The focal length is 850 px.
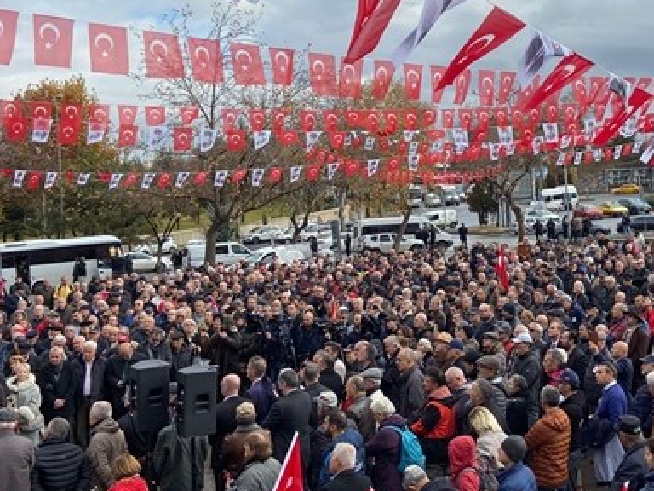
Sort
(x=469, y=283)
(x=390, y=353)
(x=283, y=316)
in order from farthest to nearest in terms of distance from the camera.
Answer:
(x=469, y=283) > (x=283, y=316) > (x=390, y=353)

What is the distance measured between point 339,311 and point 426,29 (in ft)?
17.8

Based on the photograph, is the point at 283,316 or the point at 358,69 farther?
the point at 358,69

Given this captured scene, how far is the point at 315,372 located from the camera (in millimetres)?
8352

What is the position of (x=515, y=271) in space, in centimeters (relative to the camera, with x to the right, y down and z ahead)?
(404, 56, 1785)

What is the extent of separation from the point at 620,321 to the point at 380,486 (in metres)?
5.73

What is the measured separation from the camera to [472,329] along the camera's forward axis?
1207 centimetres

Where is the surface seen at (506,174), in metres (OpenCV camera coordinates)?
(10.22, -4.04, 47.56)

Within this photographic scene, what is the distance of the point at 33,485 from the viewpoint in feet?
21.7

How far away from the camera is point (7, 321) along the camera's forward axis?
17.7 m

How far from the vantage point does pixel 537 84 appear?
14596 millimetres

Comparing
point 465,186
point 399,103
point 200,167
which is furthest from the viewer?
point 465,186

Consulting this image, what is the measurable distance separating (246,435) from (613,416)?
337 centimetres

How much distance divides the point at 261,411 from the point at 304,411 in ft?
3.78

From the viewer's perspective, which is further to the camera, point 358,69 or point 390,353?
point 358,69

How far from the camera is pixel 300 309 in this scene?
553 inches

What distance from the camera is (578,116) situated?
23755 mm

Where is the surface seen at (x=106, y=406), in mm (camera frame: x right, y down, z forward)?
(-1724, 1282, 6992)

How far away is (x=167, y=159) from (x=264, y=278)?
17783mm

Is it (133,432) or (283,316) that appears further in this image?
(283,316)

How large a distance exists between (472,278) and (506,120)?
824 cm

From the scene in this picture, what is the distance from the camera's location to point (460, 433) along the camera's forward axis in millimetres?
7368

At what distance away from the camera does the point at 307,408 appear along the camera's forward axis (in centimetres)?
771
